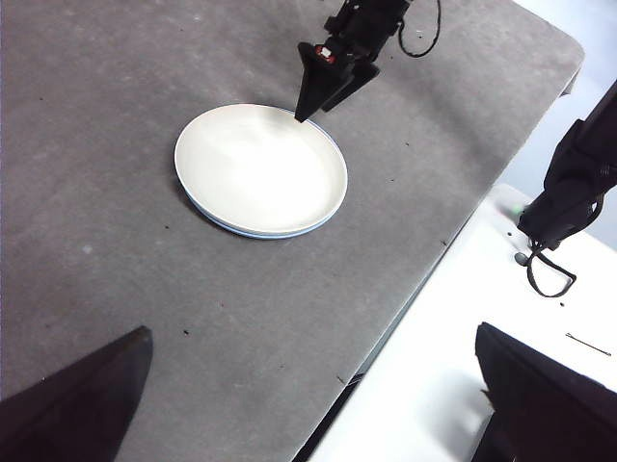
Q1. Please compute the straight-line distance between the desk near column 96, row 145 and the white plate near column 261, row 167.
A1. 19.3 cm

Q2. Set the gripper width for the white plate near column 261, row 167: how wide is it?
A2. 20.0 cm

